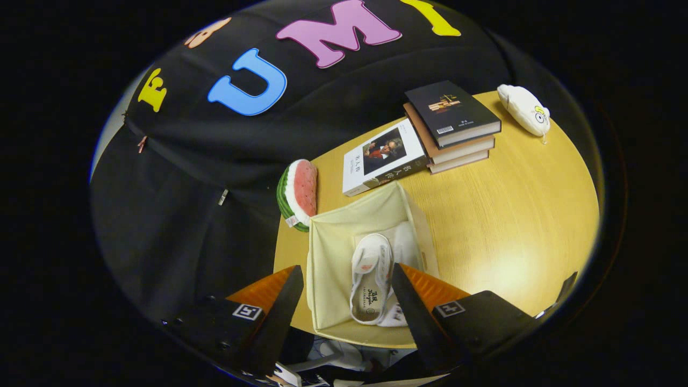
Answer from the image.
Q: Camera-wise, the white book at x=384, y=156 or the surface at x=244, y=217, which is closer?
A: the white book at x=384, y=156
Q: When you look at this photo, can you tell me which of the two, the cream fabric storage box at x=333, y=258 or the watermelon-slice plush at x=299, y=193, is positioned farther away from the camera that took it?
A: the watermelon-slice plush
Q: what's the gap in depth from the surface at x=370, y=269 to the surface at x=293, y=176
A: ~8.7 in
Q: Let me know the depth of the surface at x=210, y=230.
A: ~29.6 in
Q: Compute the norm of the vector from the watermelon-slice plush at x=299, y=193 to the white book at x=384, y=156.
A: ~11.7 in
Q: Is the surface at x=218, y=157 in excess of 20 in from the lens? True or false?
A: true
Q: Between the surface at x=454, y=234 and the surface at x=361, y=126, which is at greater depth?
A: the surface at x=361, y=126
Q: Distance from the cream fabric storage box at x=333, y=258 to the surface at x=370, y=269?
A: ~3.3 in
